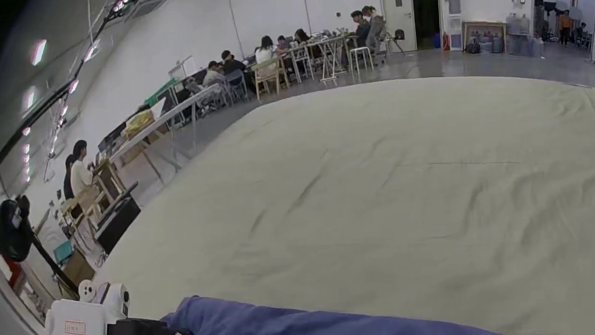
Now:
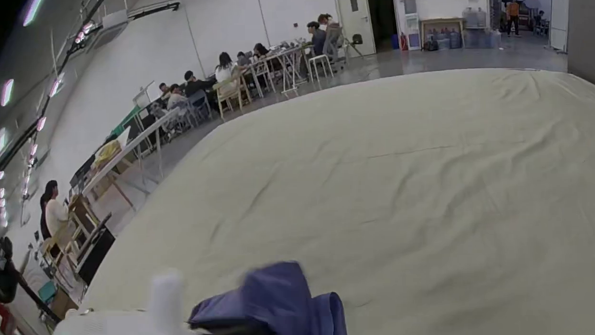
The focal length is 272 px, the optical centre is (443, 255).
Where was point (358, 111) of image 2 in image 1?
[412, 110]
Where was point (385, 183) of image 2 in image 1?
[452, 195]
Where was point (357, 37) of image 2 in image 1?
[399, 32]
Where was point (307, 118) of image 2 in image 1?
[357, 110]
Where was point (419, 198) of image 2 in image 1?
[491, 217]
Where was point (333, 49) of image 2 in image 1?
[376, 42]
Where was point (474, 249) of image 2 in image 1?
[551, 281]
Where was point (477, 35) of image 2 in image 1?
[520, 41]
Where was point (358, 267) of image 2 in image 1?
[429, 287]
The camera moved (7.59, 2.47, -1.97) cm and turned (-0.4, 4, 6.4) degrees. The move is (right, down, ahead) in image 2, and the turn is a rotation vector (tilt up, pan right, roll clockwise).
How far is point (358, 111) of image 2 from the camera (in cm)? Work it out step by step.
Same point in image 1: (412, 110)
Lens distortion: too large to triangulate
Depth by eye ≈ 76.7 cm
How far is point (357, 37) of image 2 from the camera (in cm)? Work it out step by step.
Same point in image 1: (399, 32)
Lens distortion: too large to triangulate
Depth by eye ≈ 480.5 cm
